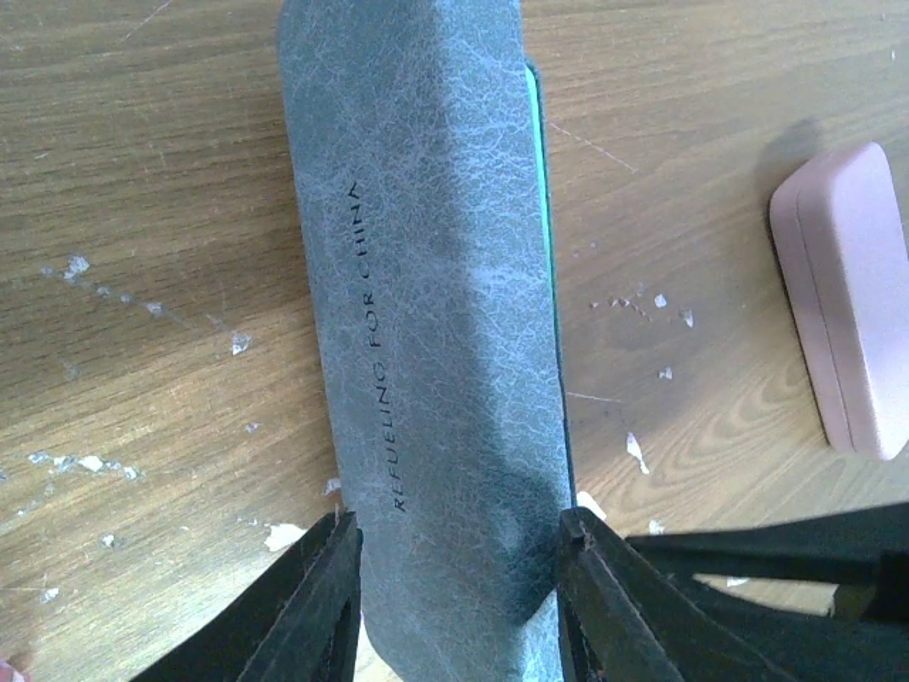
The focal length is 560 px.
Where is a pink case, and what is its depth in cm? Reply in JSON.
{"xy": [834, 212], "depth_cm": 25.1}
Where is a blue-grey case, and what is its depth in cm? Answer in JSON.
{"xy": [415, 127], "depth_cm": 8.4}
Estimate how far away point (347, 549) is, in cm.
8.5
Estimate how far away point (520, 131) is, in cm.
8.5
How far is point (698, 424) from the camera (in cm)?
25.2
